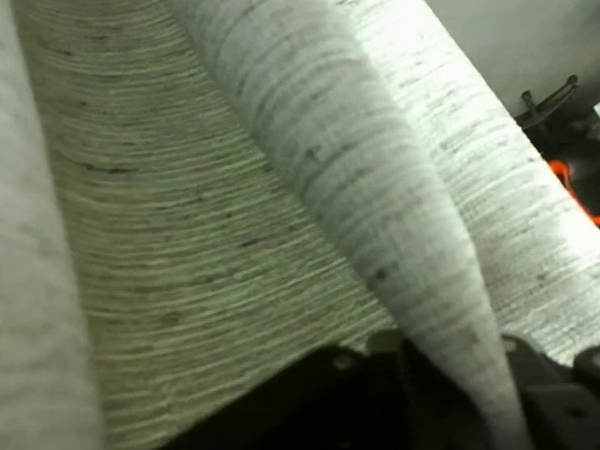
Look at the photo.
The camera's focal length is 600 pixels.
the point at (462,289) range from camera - 10.7 cm
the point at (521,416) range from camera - 10.0 cm
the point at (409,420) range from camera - 9.5 cm
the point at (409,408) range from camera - 9.7 cm
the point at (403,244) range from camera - 10.7 cm
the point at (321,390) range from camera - 10.9 cm
